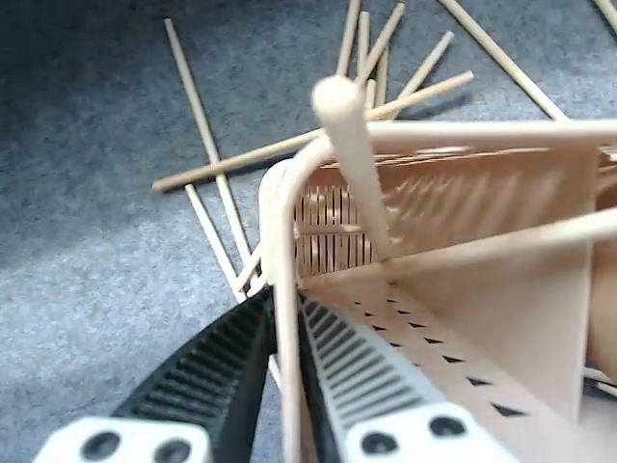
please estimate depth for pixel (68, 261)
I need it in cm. Roughly 27.6 centimeters.
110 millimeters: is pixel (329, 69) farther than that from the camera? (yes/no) yes
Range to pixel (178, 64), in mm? It's about 266 millimeters away.
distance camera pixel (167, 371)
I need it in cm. 9.4 centimeters from the camera.
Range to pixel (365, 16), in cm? Close to 25.6 centimeters.
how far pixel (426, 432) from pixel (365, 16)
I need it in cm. approx 24.3 centimeters
